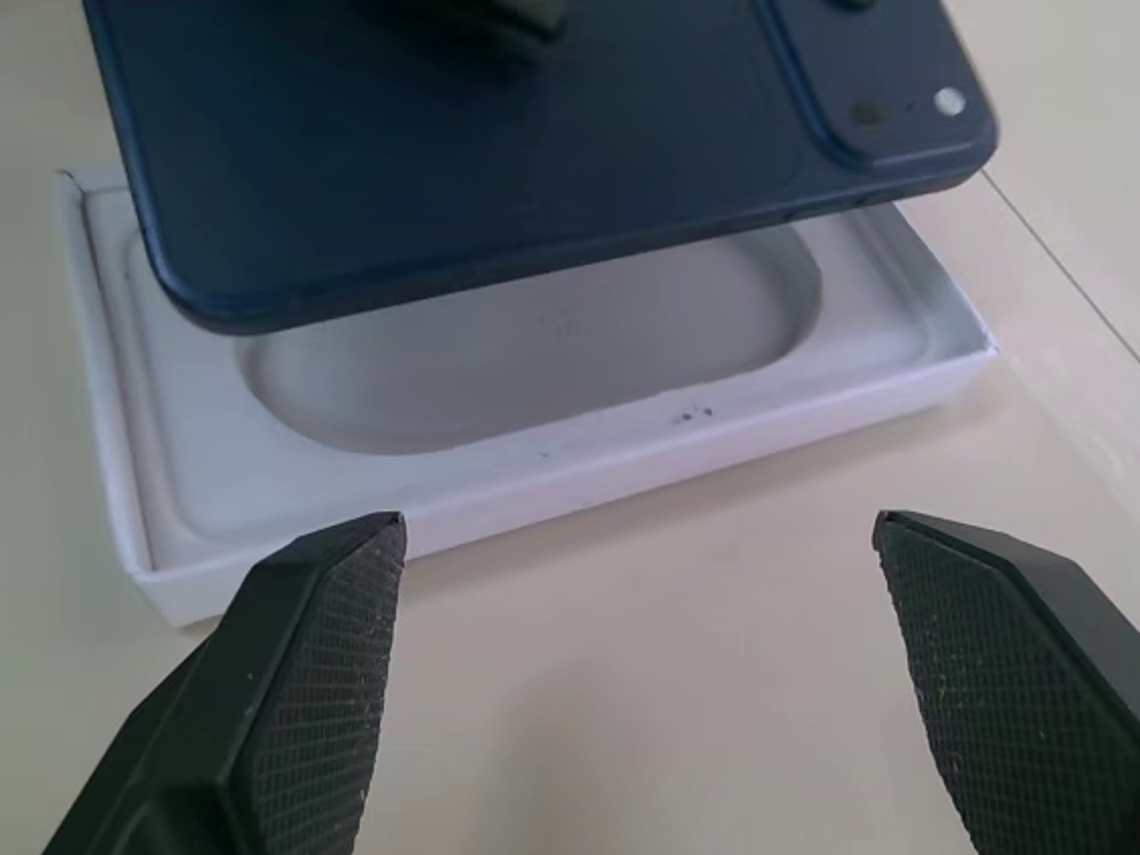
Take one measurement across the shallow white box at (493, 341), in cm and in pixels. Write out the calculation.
Real size ≈ 20.7 cm
Endpoints: (92, 404), (945, 272)
Size in pixels = sqrt((945 - 92)^2 + (404 - 272)^2) = 863 px
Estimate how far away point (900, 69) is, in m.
0.158
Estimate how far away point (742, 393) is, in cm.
18.5
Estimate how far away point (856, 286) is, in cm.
20.6
